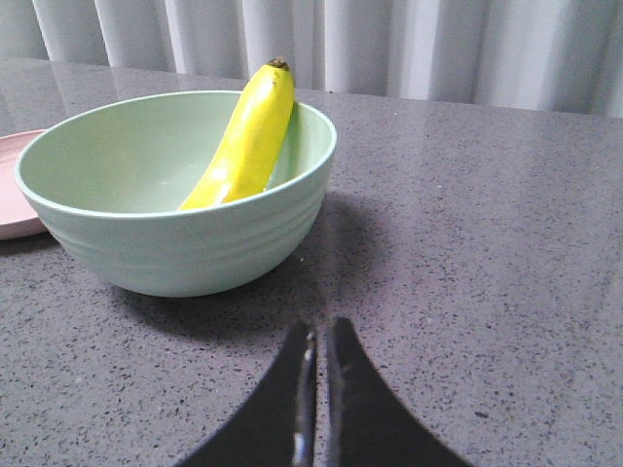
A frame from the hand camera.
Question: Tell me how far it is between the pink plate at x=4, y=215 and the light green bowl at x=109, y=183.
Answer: around 115 millimeters

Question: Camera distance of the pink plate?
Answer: around 404 millimeters

